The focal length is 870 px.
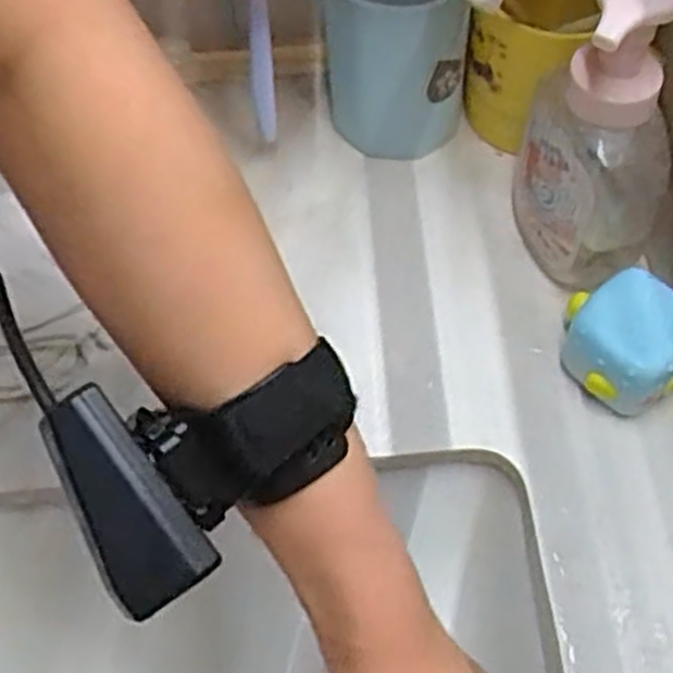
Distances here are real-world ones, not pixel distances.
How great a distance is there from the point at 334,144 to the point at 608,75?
20.2 cm

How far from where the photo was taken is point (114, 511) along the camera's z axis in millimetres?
278

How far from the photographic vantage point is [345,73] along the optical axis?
48.5cm

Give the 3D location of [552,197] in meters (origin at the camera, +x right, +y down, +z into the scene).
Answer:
(0.109, -0.070, 0.426)

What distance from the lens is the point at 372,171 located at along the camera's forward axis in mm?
517

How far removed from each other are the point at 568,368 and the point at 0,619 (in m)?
0.30

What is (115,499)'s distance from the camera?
0.28 meters

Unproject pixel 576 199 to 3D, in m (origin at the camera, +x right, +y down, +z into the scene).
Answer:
(0.118, -0.067, 0.413)

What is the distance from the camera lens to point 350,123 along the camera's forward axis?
51.6 centimetres

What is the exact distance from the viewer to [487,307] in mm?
468

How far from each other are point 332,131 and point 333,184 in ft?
0.12

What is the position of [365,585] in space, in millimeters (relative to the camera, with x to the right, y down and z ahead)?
(10, 79, 283)

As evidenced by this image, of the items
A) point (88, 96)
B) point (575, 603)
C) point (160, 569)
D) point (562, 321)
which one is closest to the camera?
point (88, 96)

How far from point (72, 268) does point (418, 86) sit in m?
0.26

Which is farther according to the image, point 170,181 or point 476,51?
point 476,51

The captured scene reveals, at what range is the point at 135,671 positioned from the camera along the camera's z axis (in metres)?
0.47

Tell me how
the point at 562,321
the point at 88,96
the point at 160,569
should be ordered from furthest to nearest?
the point at 562,321 > the point at 160,569 > the point at 88,96

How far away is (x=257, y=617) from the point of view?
0.49m

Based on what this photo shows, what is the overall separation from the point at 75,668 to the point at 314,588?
0.22 m

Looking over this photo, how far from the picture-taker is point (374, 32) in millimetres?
443

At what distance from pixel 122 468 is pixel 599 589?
0.729 ft

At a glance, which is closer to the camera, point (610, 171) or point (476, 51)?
point (610, 171)

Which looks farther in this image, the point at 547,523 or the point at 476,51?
the point at 476,51
